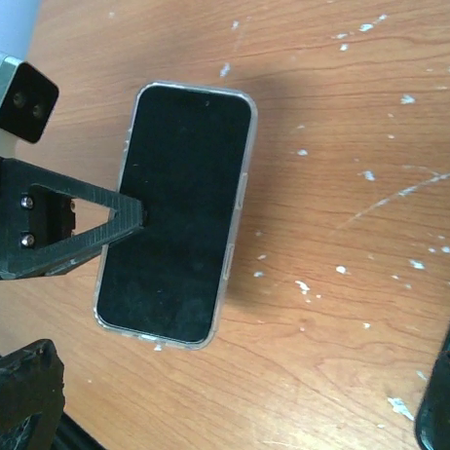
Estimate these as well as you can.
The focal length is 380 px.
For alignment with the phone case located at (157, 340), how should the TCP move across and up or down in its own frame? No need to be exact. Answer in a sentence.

The sideways and vertical offset from the gripper's axis to the phone case located at (157, 340) is 0.05 m to the left and 0.08 m down.

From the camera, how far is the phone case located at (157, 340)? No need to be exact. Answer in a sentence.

As far as I can tell, the phone case located at (157, 340) is 0.21 m from the camera.

